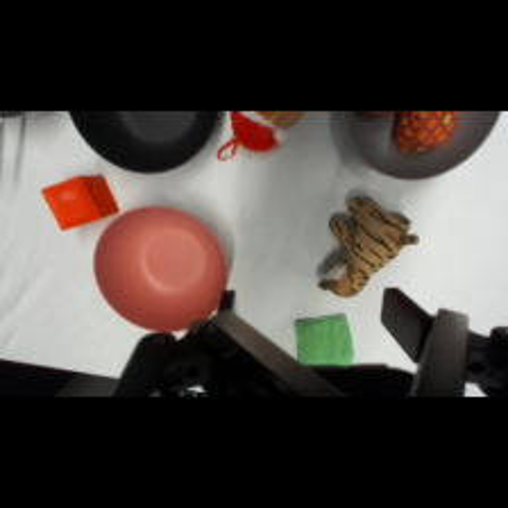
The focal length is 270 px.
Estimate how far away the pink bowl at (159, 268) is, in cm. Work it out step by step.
Actual size ≈ 17.0 cm
Edges: (133, 323), (187, 213)
Apparent size = sqrt((187 - 133)^2 + (323 - 213)^2) = 123 px
Distance from the camera = focal length * actual size / apparent size = 270 * 17.0 / 123 = 37.3 cm
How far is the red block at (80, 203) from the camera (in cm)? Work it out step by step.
Actual size ≈ 5.6 cm
Edges: (71, 180), (89, 224)
Apparent size = sqrt((89 - 71)^2 + (224 - 180)^2) = 48 px
Distance from the camera = focal length * actual size / apparent size = 270 * 5.6 / 48 = 31.5 cm
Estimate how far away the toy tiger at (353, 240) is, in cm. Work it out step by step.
Actual size ≈ 8.6 cm
Edges: (334, 218), (377, 268)
Apparent size = sqrt((377 - 334)^2 + (268 - 218)^2) = 66 px
Distance from the camera = focal length * actual size / apparent size = 270 * 8.6 / 66 = 35.2 cm
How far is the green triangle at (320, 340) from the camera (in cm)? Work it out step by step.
Actual size ≈ 8.3 cm
Edges: (298, 340), (352, 340)
Apparent size = 352 - 298 = 54 px
Distance from the camera = focal length * actual size / apparent size = 270 * 8.3 / 54 = 41.5 cm
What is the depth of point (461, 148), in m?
0.32
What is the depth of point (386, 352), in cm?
45.7
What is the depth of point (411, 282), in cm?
42.1
